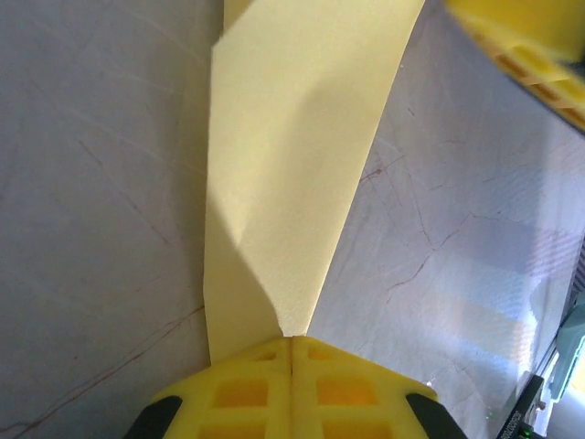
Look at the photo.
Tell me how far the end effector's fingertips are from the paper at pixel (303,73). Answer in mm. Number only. 69
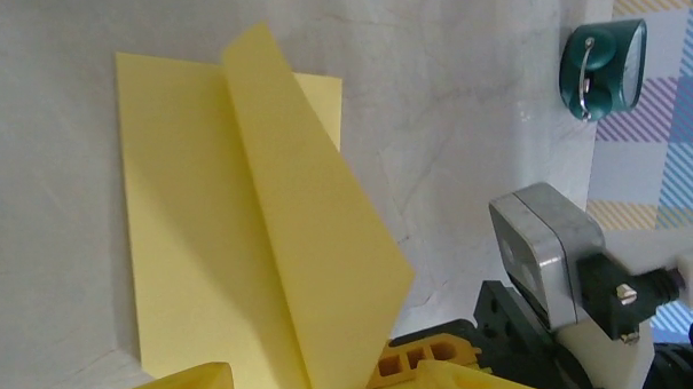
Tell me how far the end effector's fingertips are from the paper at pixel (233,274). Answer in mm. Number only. 78
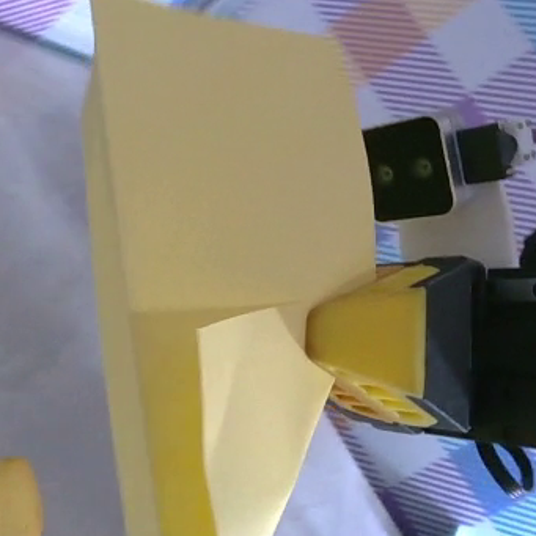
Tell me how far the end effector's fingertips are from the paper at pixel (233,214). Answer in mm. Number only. 96
